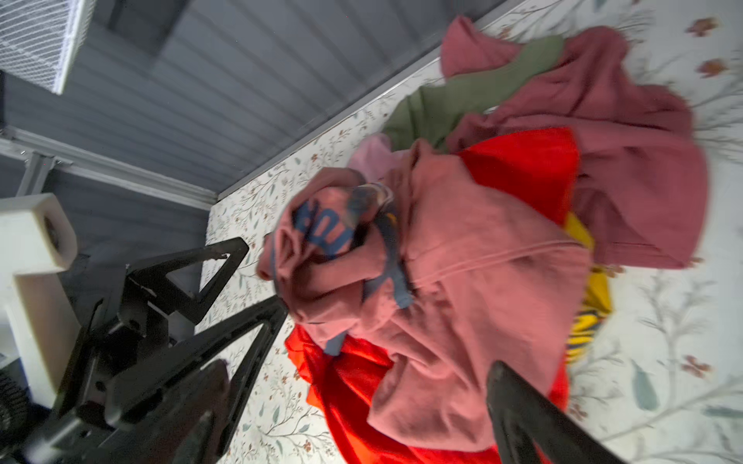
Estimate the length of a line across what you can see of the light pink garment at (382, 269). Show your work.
Real size ~ 21.1 cm
Edge pixels: (290, 205), (550, 385)
Size in the image = sqrt((550 - 290)**2 + (385 - 205)**2) = 316 px
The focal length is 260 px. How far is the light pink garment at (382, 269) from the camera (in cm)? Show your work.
Distance = focal length * real size / size in the image = 260 * 21.1 / 316 = 17.4 cm
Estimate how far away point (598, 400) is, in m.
0.22
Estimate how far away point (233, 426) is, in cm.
13.7
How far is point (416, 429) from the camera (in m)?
0.20
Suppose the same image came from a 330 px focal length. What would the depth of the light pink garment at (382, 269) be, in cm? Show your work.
Distance = focal length * real size / size in the image = 330 * 21.1 / 316 = 22.0 cm
